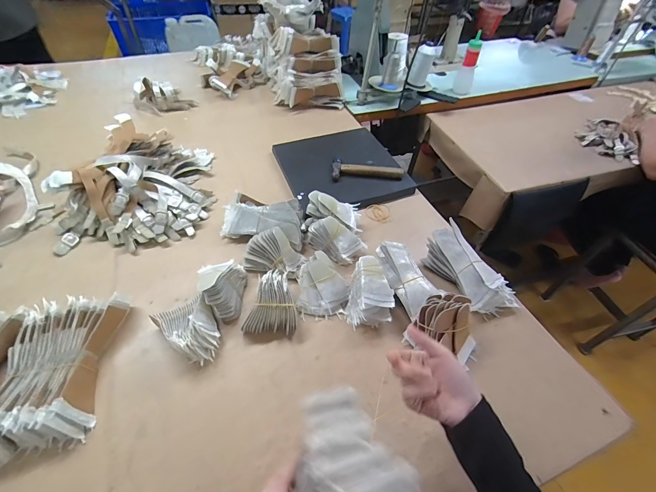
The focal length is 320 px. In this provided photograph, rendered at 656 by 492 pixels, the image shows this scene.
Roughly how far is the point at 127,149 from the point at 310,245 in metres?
0.488

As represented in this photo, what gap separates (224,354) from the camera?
54.1 centimetres

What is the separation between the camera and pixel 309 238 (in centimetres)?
71.2

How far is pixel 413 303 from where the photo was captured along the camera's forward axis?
22.75 inches

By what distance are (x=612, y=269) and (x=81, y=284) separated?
1.737 meters

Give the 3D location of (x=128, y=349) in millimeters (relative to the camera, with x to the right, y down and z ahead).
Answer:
(-334, 173, 536)

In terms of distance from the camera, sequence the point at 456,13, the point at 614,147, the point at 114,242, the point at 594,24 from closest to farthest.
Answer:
the point at 114,242
the point at 614,147
the point at 456,13
the point at 594,24

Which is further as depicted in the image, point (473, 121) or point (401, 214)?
point (473, 121)

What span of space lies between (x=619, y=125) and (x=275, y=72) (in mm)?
1203

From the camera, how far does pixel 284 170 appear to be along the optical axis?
859 mm

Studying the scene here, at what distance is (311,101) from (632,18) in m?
1.503

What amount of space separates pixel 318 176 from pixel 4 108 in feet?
3.247

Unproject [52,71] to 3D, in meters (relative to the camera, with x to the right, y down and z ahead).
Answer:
(-1.002, -0.636, 1.165)

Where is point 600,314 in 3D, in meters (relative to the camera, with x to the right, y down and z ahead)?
(1.155, 0.289, 1.357)

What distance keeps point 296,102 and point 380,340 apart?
83.7 cm

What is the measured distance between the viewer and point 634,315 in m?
1.247

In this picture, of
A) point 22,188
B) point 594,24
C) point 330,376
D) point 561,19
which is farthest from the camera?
point 561,19

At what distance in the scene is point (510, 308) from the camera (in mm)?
608

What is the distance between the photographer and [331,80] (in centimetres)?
106.2

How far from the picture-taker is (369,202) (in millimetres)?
860

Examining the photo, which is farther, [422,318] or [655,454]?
[655,454]

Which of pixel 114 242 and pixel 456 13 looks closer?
pixel 114 242

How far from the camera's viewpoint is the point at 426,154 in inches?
78.27
